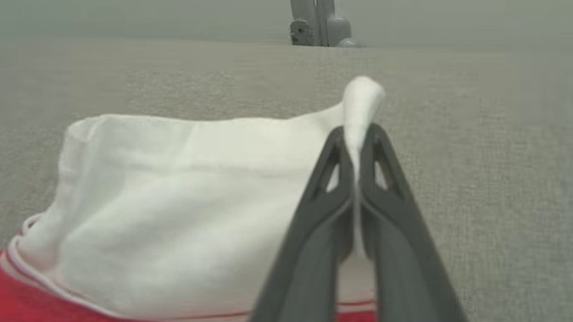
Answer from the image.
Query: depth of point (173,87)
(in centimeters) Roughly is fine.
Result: 35
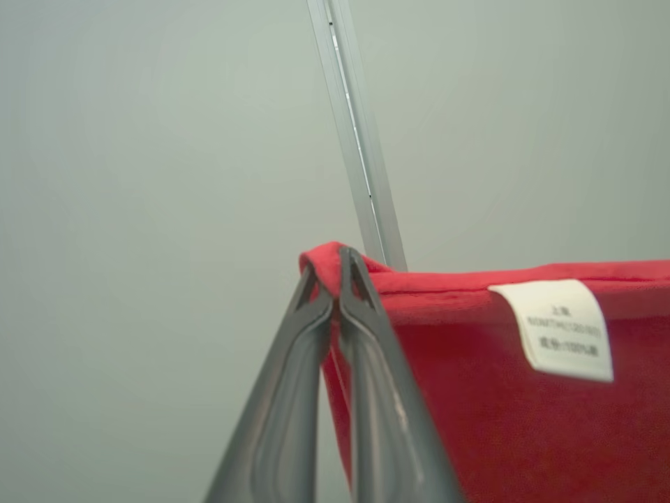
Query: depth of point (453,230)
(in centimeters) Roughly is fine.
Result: 55
